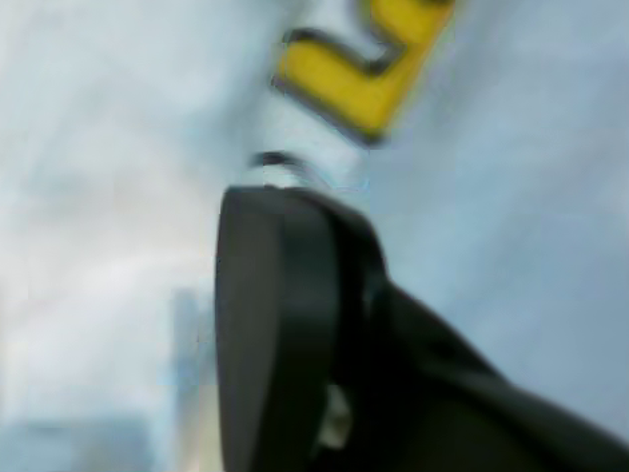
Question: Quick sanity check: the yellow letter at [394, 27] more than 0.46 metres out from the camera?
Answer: no

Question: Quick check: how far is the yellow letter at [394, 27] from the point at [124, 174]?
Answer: about 0.084 metres

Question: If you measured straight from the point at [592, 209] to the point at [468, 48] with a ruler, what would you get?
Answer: about 0.056 metres

